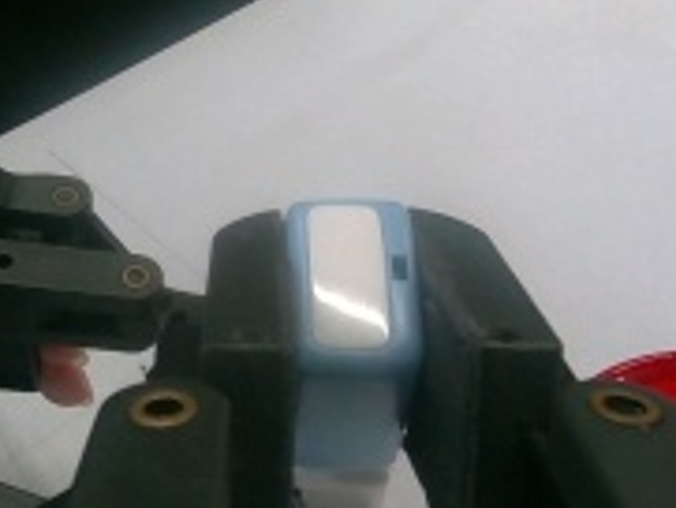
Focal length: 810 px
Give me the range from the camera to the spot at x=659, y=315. 24.9 cm or so.
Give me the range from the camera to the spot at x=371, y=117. 37.8 cm or so.
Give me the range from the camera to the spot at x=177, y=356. 8.4 cm or so.
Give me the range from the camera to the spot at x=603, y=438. 6.8 cm or so.
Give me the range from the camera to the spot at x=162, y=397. 7.1 cm or so.
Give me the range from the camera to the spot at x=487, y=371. 7.5 cm or so.
